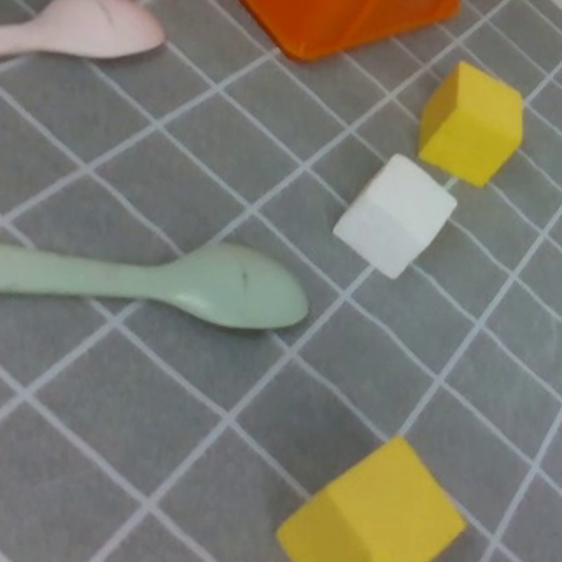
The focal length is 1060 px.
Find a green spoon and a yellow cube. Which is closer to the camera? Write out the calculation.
Green spoon: pixel (226, 284), depth ≈ 35.9 cm
Yellow cube: pixel (471, 130), depth ≈ 46.7 cm
Comparison: 35.9 < 46.7
Closer: green spoon
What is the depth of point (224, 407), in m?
0.35
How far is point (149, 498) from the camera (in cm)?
31.4
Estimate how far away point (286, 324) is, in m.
0.37
